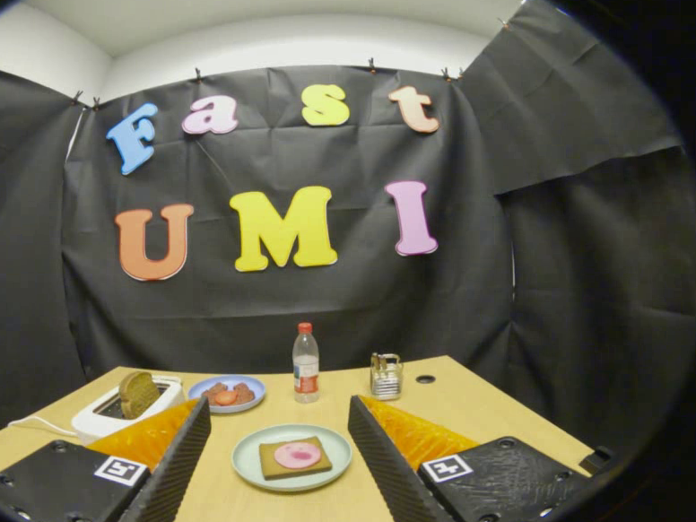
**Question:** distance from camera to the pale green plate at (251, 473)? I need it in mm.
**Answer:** 309 millimeters.

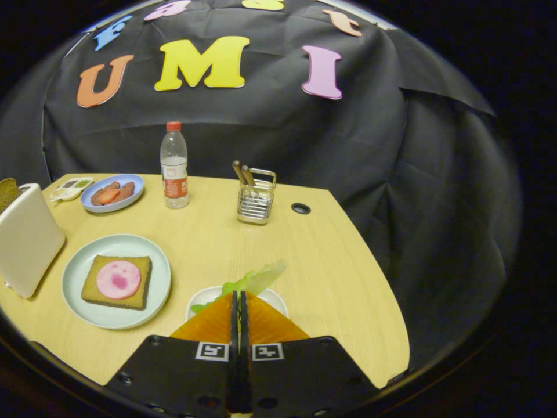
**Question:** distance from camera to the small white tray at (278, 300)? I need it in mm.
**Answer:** 229 millimeters.

